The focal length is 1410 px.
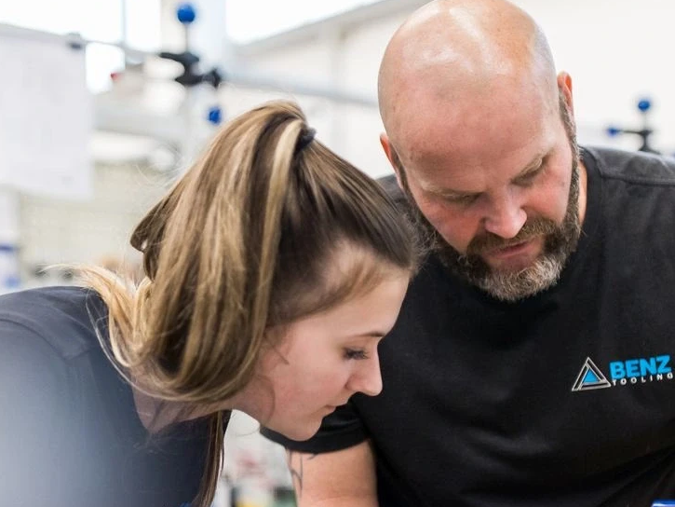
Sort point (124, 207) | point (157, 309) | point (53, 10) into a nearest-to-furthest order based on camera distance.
point (157, 309) < point (124, 207) < point (53, 10)

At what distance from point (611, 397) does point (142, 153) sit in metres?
2.43

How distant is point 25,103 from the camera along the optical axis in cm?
278

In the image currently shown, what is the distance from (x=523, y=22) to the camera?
155 cm

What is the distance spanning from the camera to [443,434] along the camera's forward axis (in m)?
1.61

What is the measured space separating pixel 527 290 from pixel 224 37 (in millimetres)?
4583

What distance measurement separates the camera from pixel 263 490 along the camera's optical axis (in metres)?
3.70

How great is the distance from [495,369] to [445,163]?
0.86ft

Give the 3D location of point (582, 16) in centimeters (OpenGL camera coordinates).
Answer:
(96, 93, -581)

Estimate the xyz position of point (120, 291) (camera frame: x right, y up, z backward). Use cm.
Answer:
(-20, -3, -131)

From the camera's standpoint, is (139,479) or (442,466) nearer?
(139,479)

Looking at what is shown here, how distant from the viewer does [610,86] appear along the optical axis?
571 centimetres

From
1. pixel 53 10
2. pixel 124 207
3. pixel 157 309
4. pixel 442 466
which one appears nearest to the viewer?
pixel 157 309

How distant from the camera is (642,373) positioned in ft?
5.26

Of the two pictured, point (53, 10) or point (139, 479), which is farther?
point (53, 10)

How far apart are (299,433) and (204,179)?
0.94 feet

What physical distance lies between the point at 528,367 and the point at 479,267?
13 centimetres

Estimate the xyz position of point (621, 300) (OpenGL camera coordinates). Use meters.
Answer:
(0.32, -0.05, -1.63)

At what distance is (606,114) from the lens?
5.73m

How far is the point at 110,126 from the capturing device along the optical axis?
11.0 ft

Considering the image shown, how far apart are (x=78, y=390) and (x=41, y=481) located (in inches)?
15.3

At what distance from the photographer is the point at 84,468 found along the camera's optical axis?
1.22 meters

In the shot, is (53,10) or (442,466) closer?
(442,466)
